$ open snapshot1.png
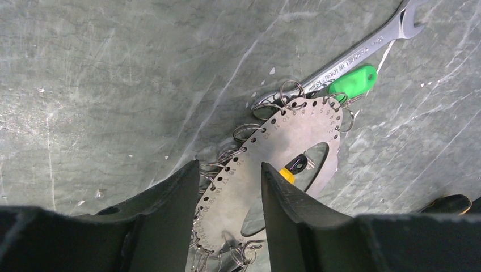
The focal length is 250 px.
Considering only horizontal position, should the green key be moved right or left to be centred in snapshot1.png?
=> left
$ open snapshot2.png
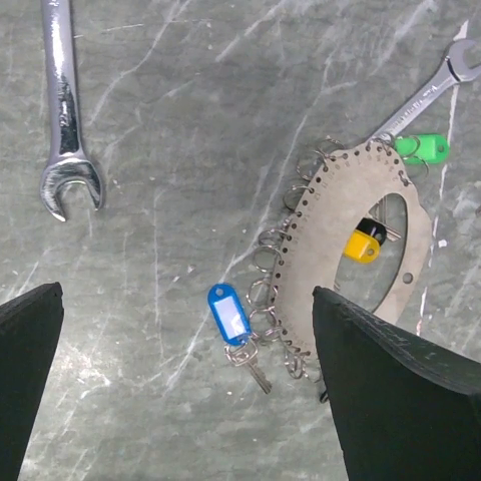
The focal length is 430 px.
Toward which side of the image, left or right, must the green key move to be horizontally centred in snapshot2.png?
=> left
